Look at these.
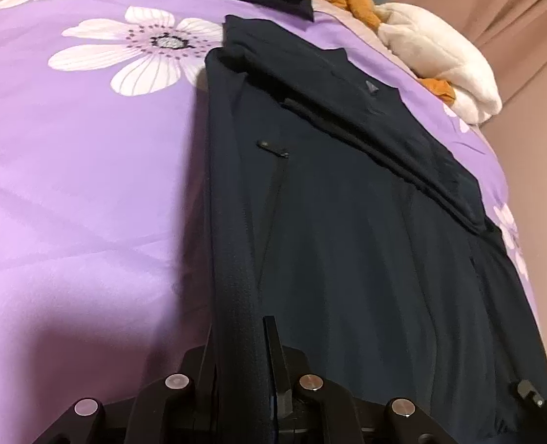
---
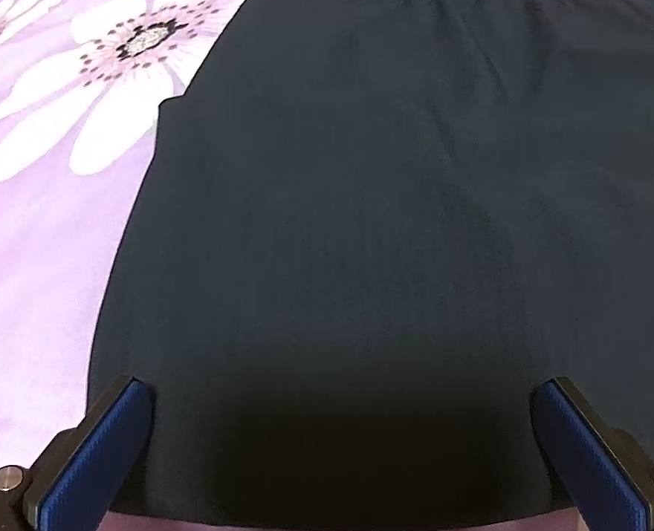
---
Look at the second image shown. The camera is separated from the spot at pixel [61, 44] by 12 inches.
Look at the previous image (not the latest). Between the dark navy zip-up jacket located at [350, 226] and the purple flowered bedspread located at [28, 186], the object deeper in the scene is the dark navy zip-up jacket.
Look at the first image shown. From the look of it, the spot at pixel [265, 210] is 8 inches from the camera.
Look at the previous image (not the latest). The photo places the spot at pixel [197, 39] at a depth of 13 inches.
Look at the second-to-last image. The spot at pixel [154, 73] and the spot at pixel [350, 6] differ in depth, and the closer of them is the spot at pixel [154, 73].
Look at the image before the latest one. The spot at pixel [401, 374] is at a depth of 8 inches.
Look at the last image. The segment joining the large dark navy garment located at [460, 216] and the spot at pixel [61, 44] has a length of 14 inches.
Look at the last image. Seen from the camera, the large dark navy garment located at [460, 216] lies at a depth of 6 inches.
